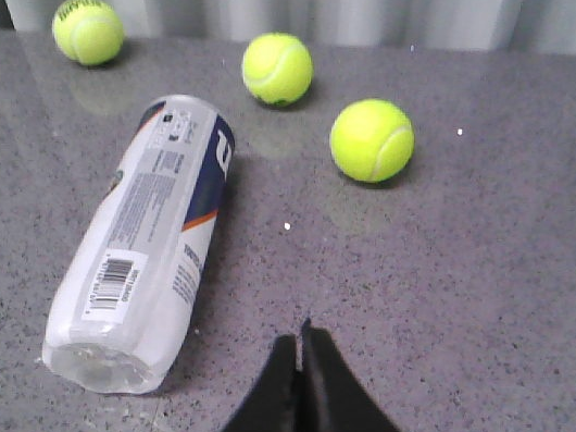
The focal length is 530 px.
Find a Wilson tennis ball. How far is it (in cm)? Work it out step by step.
Location: (87, 28)
Edge pixels: (74, 58), (102, 1)
Size in pixels = √((102 - 74)² + (58 - 1)²) = 64 px
Physical size ≈ 6.4 cm
Depth = focal length · physical size / size in pixels = 530 · 6.4 / 64 = 53.0 cm
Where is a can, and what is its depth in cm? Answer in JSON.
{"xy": [119, 319], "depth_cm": 27.2}
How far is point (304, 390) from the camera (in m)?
0.09
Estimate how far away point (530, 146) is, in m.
0.49
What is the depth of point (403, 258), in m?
0.39
